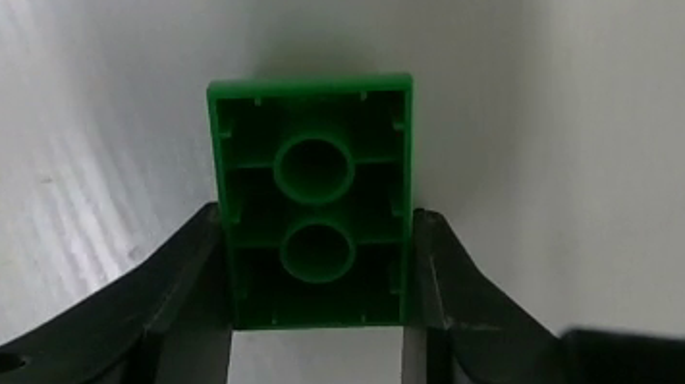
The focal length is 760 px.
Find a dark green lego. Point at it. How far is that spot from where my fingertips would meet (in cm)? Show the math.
Where the fingertips would meet: at (302, 229), depth: about 14.9 cm
Dark green lego: at (313, 195), depth: about 12.6 cm
Ahead = object depth - fingertip depth = 12.6 - 14.9 = -2.3 cm
Right of the fingertips: about 0.3 cm
Down from the fingertips: about -0.8 cm
Distance = sqrt(ahead^2 + right^2 + down^2) = sqrt((-2.3)^2 + 0.3^2 + (-0.8)^2) = 2.5 cm
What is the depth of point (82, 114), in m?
0.142
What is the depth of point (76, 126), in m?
0.143
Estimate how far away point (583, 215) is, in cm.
15.2
